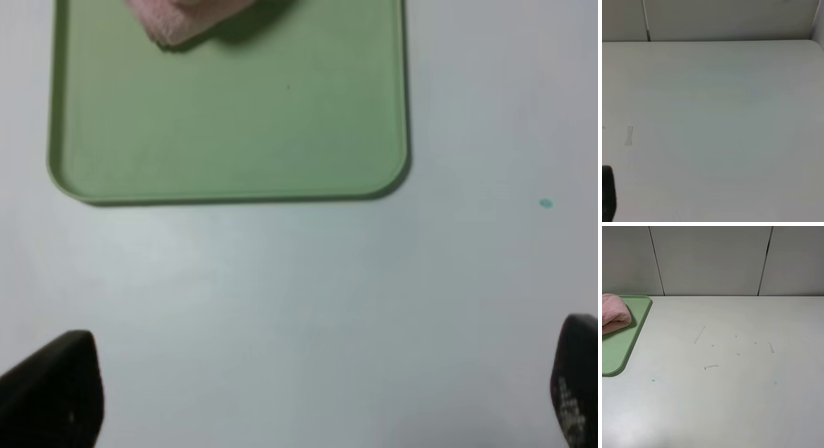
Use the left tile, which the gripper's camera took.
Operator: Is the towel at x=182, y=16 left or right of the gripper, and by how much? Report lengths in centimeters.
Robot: left 8.9 centimetres
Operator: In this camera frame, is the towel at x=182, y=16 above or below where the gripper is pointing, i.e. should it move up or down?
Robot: up
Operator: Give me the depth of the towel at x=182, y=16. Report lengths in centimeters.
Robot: 41.4 centimetres
